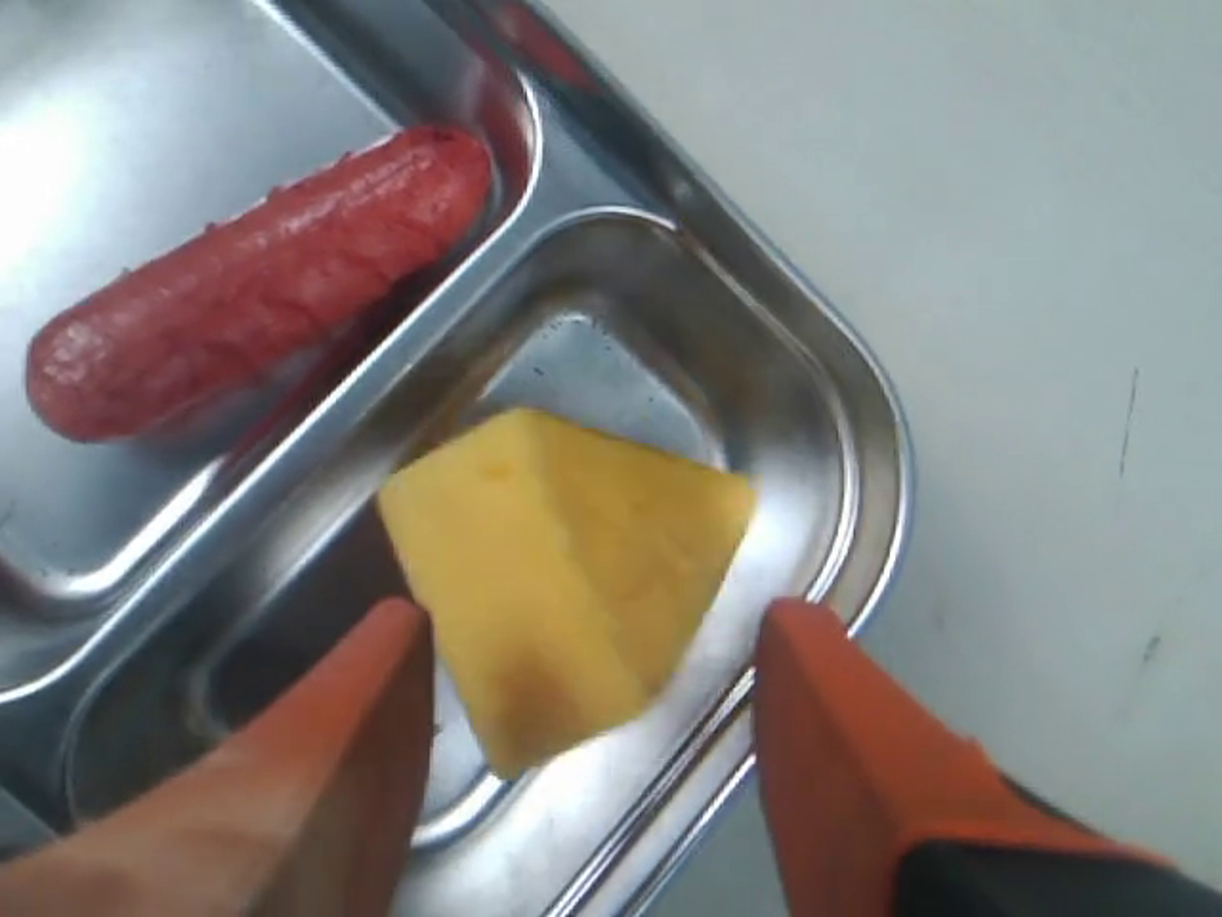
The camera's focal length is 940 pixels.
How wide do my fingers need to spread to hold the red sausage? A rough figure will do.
27mm
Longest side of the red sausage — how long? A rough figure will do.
94mm
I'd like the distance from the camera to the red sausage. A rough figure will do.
174mm
